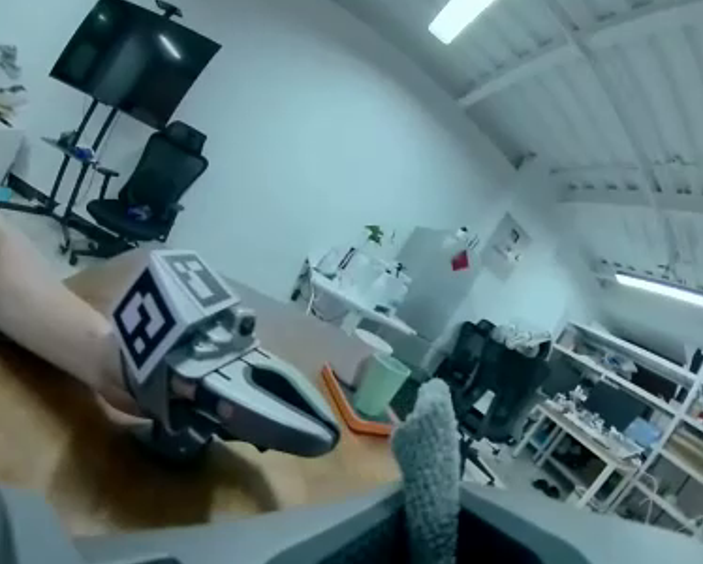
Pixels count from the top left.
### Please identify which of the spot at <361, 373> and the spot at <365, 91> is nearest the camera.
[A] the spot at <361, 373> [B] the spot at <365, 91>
[A] the spot at <361, 373>

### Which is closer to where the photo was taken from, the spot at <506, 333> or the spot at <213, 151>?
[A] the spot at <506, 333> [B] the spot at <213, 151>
[A] the spot at <506, 333>

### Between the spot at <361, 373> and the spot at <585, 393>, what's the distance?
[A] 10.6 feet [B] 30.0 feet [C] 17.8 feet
[A] 10.6 feet

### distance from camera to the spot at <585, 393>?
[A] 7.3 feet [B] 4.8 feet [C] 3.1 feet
[A] 7.3 feet

